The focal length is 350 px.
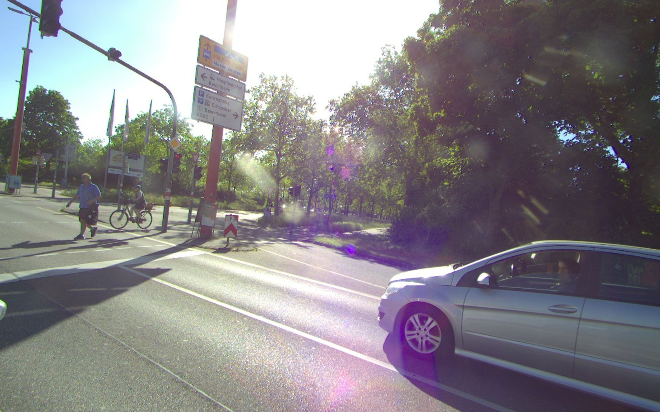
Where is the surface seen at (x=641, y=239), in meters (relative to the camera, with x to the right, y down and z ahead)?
(10.57, 1.11, 11.70)

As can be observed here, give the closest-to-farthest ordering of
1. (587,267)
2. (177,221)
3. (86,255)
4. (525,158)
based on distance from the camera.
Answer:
(587,267) < (86,255) < (525,158) < (177,221)

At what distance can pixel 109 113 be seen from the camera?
33461mm

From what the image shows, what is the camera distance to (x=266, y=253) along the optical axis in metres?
11.9

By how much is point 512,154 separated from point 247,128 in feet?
88.1

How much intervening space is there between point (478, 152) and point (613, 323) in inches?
367

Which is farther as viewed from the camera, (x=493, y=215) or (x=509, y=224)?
(x=509, y=224)

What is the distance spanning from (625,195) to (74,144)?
67.0m

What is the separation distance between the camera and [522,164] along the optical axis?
1132cm

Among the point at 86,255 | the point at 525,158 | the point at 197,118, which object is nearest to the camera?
the point at 86,255

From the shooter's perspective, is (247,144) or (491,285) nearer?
(491,285)

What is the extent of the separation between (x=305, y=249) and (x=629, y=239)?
11230 millimetres

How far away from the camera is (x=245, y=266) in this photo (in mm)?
8876

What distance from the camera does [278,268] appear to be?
9114 mm

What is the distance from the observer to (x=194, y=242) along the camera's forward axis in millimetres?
12495

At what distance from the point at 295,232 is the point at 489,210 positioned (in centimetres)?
1220

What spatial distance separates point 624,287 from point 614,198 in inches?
464

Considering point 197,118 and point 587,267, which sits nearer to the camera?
point 587,267

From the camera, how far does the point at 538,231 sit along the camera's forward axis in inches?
514

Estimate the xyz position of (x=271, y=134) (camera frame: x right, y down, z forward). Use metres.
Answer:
(-5.57, -6.59, 33.71)

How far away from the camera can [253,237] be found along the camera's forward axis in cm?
1713

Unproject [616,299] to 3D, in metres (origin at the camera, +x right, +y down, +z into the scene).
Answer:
(2.67, 0.84, 3.20)

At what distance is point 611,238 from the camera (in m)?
11.5
